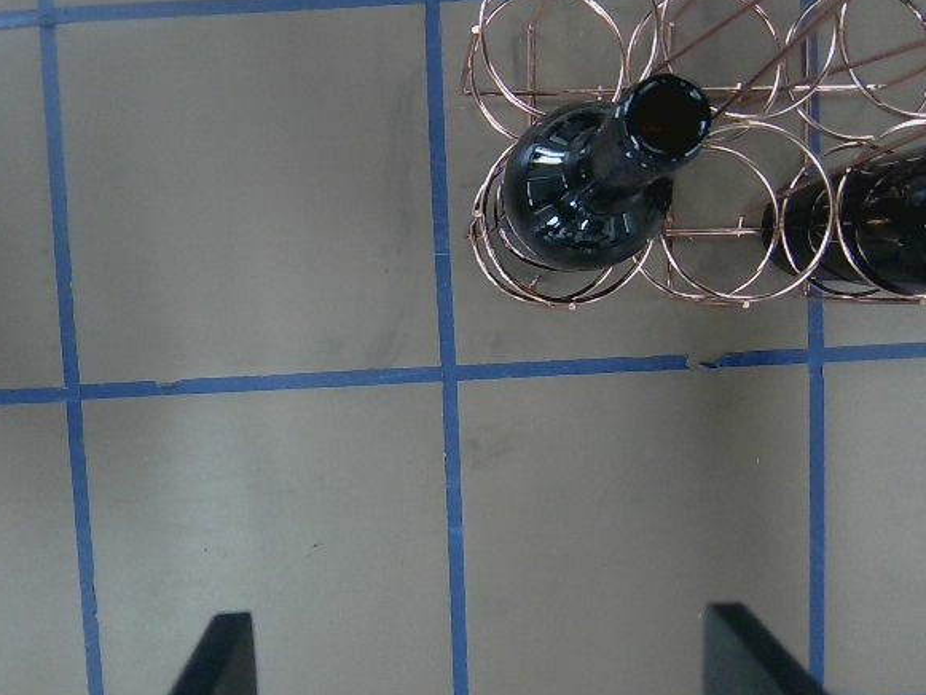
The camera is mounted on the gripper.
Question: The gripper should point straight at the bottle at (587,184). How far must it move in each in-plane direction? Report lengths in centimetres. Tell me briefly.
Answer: You'd go 5.0 centimeters right and 11.1 centimeters up.

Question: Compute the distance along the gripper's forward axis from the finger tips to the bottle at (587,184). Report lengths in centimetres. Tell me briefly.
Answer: Approximately 12.7 centimeters.

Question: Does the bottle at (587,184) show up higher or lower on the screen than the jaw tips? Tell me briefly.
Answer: The bottle at (587,184) is higher in the shot.

